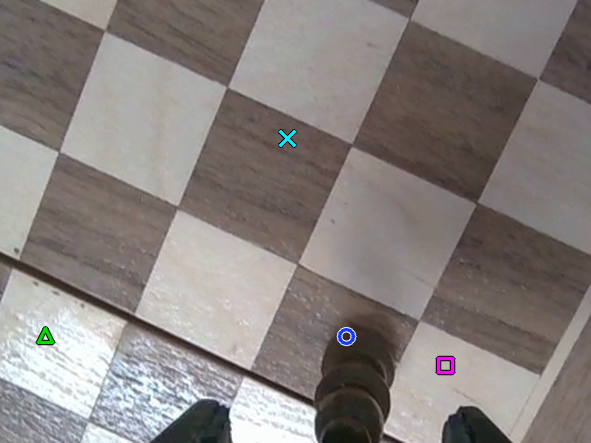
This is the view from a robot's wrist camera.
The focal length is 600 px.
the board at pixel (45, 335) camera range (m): 0.150
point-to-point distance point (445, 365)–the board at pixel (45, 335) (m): 0.097
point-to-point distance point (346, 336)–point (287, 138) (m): 0.047
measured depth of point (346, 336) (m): 0.139
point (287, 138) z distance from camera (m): 0.136
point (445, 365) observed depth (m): 0.137
